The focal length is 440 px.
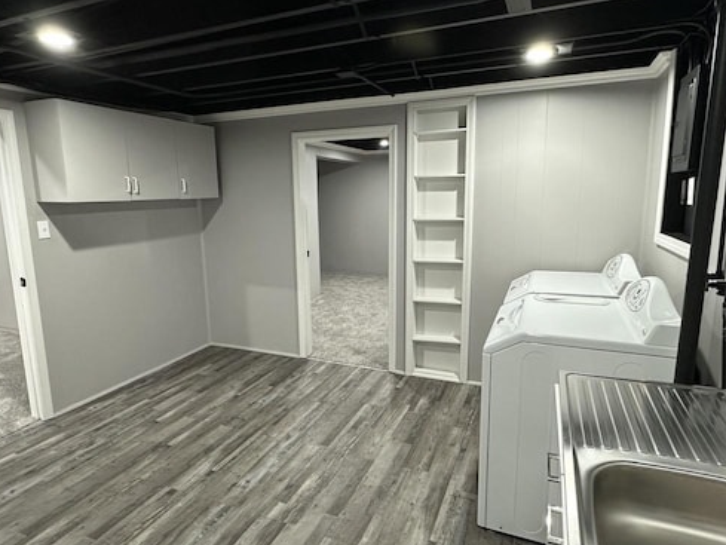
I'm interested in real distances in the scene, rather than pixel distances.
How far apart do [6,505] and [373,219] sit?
681cm

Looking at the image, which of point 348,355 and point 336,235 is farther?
point 336,235

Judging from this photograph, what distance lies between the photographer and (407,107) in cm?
348

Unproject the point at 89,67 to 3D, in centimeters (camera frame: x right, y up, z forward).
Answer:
(-162, 121, 260)

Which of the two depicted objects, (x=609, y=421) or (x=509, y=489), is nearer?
(x=609, y=421)

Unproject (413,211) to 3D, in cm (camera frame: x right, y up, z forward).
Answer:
(40, 49, 358)

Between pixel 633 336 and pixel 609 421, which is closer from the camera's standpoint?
pixel 609 421

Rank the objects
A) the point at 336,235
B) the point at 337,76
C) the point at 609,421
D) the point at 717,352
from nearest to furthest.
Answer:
the point at 609,421, the point at 717,352, the point at 337,76, the point at 336,235

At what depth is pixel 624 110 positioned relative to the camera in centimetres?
300

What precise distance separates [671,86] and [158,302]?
4.12 metres

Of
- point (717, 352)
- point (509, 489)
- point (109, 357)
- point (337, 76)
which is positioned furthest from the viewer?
point (109, 357)

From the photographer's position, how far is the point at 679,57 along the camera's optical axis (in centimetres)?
240

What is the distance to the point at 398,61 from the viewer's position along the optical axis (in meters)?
2.56

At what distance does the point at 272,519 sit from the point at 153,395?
184cm

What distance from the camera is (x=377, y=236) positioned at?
846cm

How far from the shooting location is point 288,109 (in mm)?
3837

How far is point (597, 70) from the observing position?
2.92 metres

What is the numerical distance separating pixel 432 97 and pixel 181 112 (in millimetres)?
2328

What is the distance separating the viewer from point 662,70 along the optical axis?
8.91 feet

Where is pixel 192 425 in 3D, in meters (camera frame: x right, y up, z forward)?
(-1.18, -1.06, 3.07)

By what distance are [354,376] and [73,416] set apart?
6.99 feet

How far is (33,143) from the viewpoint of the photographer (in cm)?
299

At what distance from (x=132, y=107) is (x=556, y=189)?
3489 mm
